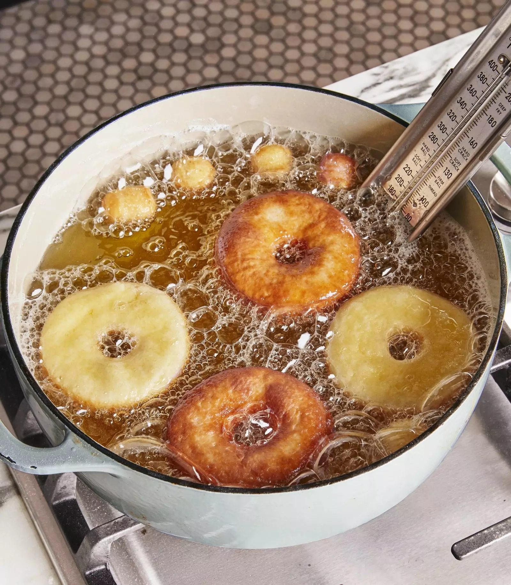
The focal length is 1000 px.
Input: Let me know the depth of the pale uncooked donut at 376,359. Answer in centimetres. A rough figure will do. Digits only.
Output: 56
Input: Looking at the golden brown fried donut at 230,427, how wide is it? Answer in centimetres. A rough figure will do. Digits only.
Output: 9
Input: Please work out how wide the pale uncooked donut at 376,359 is. Answer in centimetres. A rough figure will do. Digits only.
Output: 8
Input: To pick up the donut center hole at 251,427, how wide is it across? Answer in centimetres. A rough figure will do. Digits only.
Output: 3
Input: the depth at the donut center hole at 251,427? Answer in centimetres. A rough figure will do. Digits only.
Output: 55
Input: Report the depth value at the golden brown fried donut at 230,427. Answer in centimetres. A rough figure will do. Digits only.
Output: 54
